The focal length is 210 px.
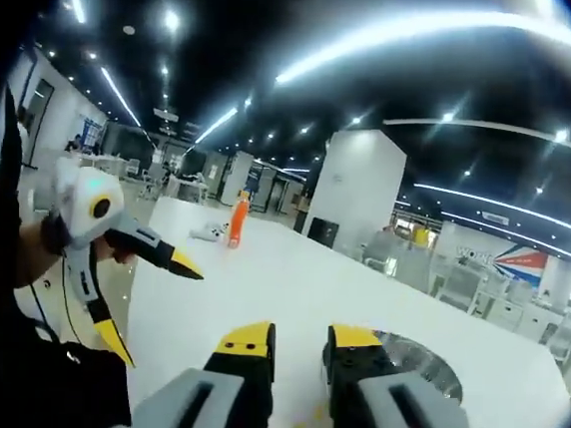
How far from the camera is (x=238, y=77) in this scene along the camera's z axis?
10.071ft

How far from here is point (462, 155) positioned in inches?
103.91

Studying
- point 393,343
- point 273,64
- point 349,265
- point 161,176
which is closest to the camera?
point 393,343

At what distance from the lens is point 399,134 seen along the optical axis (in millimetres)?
3127

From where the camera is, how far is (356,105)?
2870 millimetres

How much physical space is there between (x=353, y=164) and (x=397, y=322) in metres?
2.987

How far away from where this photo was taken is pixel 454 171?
10.610 feet

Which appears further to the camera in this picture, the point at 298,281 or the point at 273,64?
the point at 273,64

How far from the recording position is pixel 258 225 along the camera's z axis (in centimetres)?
154.6

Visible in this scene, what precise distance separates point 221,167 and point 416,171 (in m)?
5.523

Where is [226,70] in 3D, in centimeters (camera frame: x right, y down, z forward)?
(-106.0, -247.4, 291.2)

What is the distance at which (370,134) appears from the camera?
3035 millimetres

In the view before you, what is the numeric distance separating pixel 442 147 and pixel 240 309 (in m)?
3.965

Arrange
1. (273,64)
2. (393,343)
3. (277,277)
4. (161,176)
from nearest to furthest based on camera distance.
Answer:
1. (393,343)
2. (277,277)
3. (273,64)
4. (161,176)

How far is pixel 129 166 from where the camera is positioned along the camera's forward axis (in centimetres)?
555.9

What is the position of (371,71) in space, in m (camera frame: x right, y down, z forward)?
(1.038, -1.815, 2.038)

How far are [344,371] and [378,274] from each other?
3.926 feet

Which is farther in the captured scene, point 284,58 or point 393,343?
point 284,58

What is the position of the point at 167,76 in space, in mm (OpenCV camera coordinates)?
(-2539, -2913, 3217)

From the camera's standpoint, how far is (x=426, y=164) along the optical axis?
3.594 meters

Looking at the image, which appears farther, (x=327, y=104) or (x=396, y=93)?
(x=327, y=104)

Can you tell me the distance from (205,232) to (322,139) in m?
4.224

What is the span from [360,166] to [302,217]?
1516 mm
